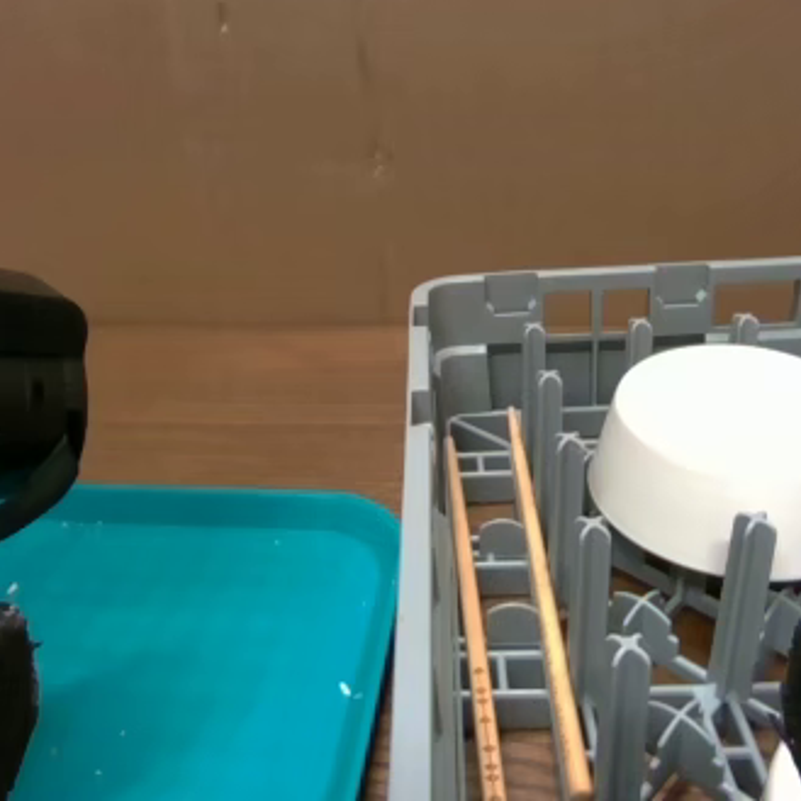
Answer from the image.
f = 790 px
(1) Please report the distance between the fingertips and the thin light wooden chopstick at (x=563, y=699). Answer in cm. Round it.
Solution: From the end effector fingertips to the thin light wooden chopstick at (x=563, y=699) it is 19 centimetres.
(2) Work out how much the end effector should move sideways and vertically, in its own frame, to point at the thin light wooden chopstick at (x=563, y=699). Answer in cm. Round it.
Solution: In the gripper's own frame, pointing the fingers straight at the thin light wooden chopstick at (x=563, y=699) calls for a shift of 5 centimetres right and 14 centimetres down.
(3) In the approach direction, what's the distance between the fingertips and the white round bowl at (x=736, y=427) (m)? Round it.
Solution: The approach-axis offset between the TCP and the white round bowl at (x=736, y=427) is 0.19 metres.
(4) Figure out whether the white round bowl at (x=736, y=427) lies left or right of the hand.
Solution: Relative to the gripper, the white round bowl at (x=736, y=427) is on the right.
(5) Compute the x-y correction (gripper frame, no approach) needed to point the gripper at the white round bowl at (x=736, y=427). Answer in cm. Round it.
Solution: To center the white round bowl at (x=736, y=427) on the tool axis, the gripper moves 12 centimetres right and 8 centimetres down.
